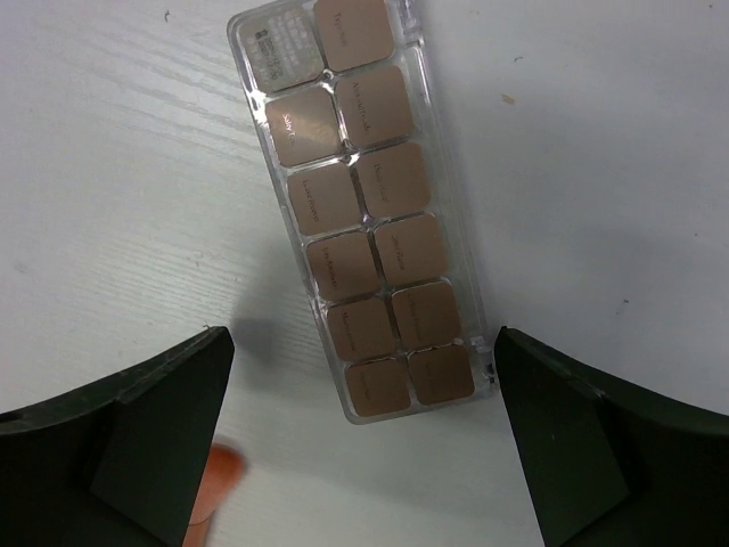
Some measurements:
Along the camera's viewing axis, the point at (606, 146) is 5.2 inches out.
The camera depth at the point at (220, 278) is 6.0 inches.
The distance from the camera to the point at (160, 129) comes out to 5.5 inches.
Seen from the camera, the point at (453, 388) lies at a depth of 5.8 inches.
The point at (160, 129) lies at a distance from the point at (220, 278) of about 2.0 inches.
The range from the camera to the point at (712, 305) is 5.6 inches.
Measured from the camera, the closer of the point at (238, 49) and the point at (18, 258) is the point at (238, 49).
